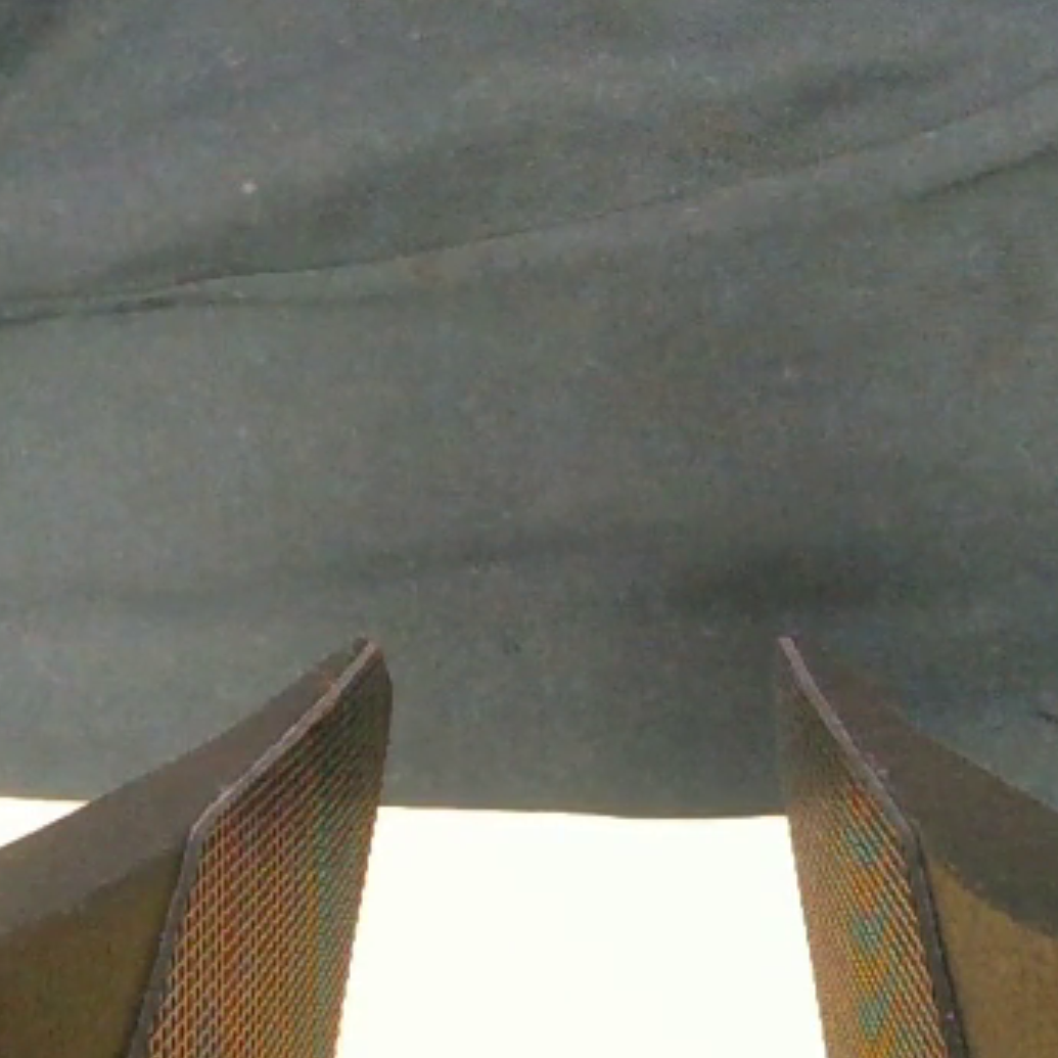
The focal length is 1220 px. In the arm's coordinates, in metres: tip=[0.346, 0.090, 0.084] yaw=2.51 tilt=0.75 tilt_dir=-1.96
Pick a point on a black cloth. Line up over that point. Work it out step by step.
Black cloth: pixel (568, 231)
Going straight down, the gripper lands at: (660, 576)
Error right in the image ≈ -0.016 m
Error up in the image ≈ 0.057 m
Image right, in the arm's axes = (cos(yaw), sin(yaw)) = (cos(2.51), sin(2.51)) = (-0.807, 0.590)
Image up, in the arm's axes = (-sin(yaw), cos(yaw)) = (-0.590, -0.807)
Move = error right × image right + error up × image up = -0.016 × (-0.807, 0.590) + 0.057 × (-0.590, -0.807) = (-0.021, -0.055) m
Goal = tip + move = (0.346, 0.090) + (-0.021, -0.055) = (0.325, 0.035) m
Distance to move = √((-0.021)² + (-0.055)²) = 0.059 m
Lined up already (within 0.02 m)? 0.059 ≥ 0.02, so no
